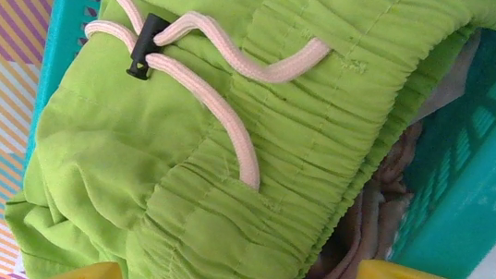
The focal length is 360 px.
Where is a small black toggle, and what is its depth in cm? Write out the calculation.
Position in the image: (145, 47)
Edges: (136, 77), (159, 16)
Apparent size = √((159 − 136)² + (77 − 16)²) = 65 px
True size ≈ 2.2 cm
Depth = focal length × true size ÷ apparent size = 360 × 2.2 ÷ 65 = 12.2 cm
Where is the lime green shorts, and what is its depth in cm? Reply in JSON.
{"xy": [246, 161], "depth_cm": 10.5}
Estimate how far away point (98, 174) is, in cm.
11.8
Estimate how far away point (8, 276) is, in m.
0.41
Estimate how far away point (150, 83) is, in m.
0.13
